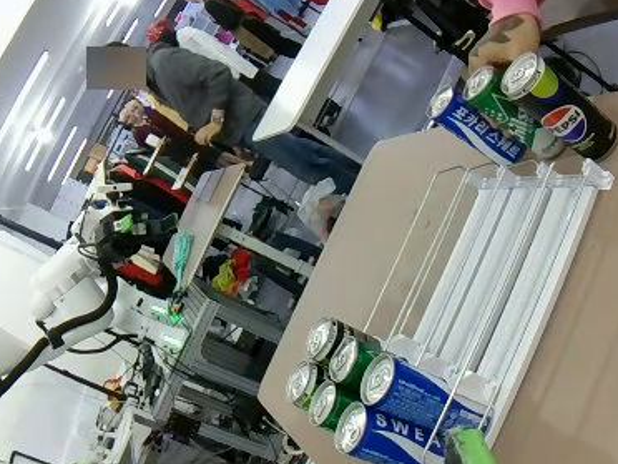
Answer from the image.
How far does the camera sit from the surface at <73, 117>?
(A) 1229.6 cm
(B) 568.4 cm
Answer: (B) 568.4 cm
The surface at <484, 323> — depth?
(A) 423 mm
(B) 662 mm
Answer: (B) 662 mm
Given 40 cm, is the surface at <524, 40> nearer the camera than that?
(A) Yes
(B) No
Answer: (B) No
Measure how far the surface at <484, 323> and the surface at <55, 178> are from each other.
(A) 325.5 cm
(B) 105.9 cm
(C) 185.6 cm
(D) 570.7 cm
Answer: (D) 570.7 cm
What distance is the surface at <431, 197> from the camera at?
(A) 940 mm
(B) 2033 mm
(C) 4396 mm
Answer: (A) 940 mm
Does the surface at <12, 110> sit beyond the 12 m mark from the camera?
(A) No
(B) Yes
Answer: (A) No
